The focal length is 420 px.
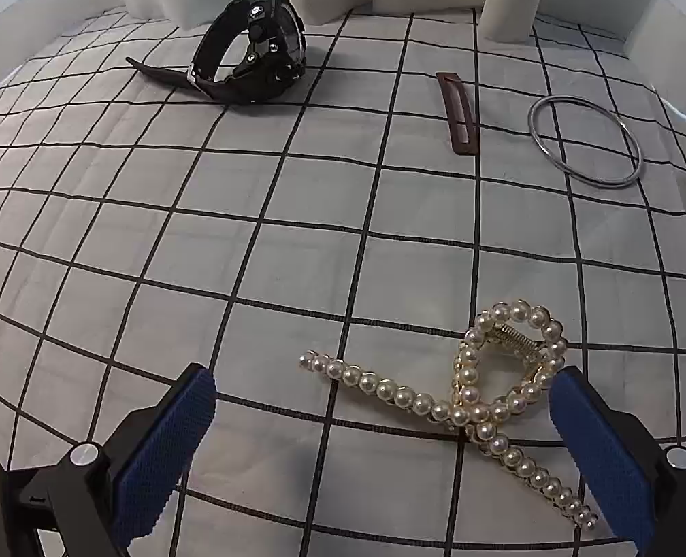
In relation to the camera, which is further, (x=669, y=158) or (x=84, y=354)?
(x=669, y=158)

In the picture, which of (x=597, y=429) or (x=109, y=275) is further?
(x=109, y=275)

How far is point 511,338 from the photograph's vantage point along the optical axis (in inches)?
5.16

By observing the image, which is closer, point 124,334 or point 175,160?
point 124,334

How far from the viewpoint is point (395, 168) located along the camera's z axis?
7.53 inches

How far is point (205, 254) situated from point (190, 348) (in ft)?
0.141

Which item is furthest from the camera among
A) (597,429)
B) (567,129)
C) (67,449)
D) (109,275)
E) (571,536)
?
(567,129)

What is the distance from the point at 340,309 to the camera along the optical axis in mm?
160

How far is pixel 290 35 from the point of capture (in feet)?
0.654

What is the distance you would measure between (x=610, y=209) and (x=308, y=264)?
0.148 meters

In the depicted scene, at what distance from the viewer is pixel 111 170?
0.675 ft

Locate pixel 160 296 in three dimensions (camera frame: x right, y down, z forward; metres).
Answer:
(-0.079, 0.008, 0.168)

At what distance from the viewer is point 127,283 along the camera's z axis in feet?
0.563

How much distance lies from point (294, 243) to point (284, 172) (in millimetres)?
41

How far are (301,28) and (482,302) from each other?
0.620 feet

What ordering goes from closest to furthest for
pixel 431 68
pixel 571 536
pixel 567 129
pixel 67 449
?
pixel 571 536 < pixel 67 449 < pixel 567 129 < pixel 431 68

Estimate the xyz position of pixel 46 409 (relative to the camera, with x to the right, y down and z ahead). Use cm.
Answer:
(-13.3, 6.0, 14.6)

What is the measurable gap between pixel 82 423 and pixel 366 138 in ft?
0.619

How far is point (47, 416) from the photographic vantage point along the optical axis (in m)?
0.144

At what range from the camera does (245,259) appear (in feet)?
0.569

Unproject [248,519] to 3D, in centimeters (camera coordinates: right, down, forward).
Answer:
(-3.4, 8.4, 12.5)

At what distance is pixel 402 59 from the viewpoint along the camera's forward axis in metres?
0.233

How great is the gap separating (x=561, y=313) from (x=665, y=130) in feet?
0.557
